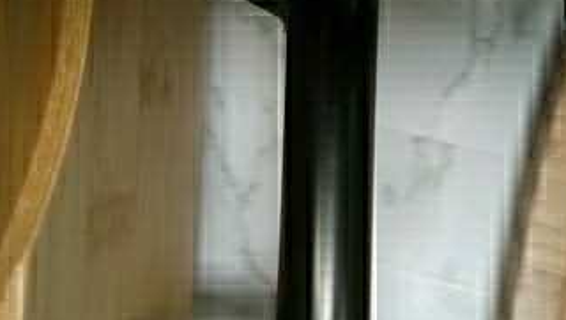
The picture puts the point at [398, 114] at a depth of 20.6 cm.
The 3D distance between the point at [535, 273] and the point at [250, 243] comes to 10.3 cm.
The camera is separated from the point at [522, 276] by 18.2 cm.
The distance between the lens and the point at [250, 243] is 21.4 cm.
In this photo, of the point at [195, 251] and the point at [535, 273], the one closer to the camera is the point at [535, 273].
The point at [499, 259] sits 19.9 cm from the camera.
